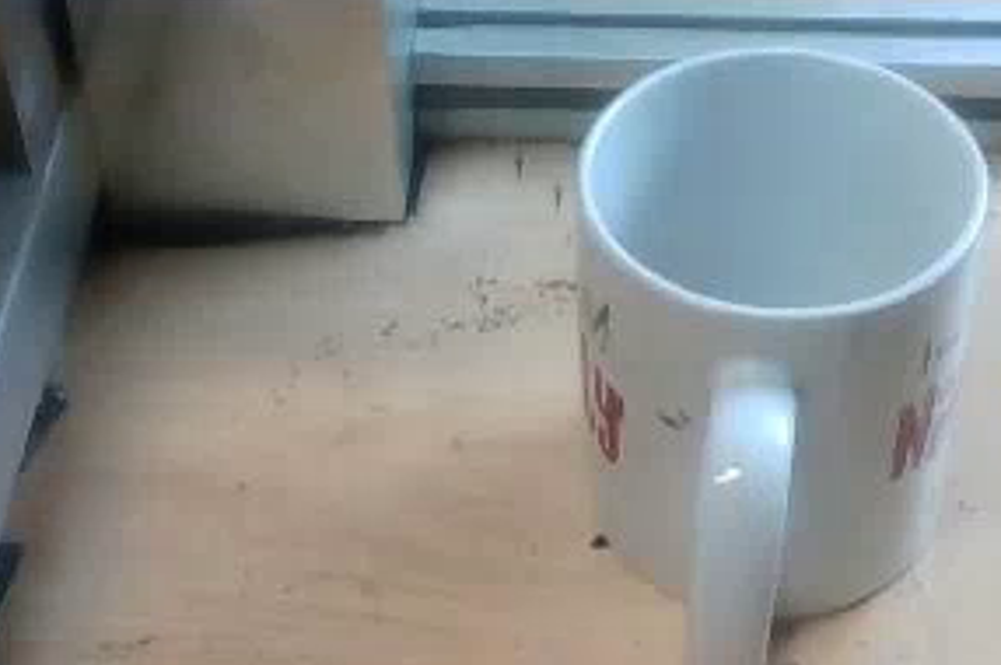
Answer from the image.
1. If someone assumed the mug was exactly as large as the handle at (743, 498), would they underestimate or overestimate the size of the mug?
underestimate
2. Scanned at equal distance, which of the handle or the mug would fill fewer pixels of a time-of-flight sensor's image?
the handle
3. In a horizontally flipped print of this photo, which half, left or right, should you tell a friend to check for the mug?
left
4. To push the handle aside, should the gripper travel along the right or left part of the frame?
right
